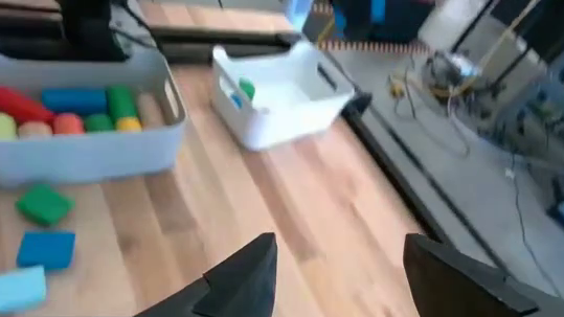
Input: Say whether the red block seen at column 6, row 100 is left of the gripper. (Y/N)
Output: Y
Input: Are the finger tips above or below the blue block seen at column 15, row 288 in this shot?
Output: above
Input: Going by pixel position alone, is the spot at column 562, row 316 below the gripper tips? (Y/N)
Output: Y
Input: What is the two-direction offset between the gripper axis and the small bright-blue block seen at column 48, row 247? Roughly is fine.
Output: left: 25 centimeters, down: 10 centimeters
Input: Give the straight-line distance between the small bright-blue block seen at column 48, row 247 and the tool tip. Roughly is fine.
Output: approx. 32 centimeters
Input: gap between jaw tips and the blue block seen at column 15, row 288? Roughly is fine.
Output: approx. 31 centimeters
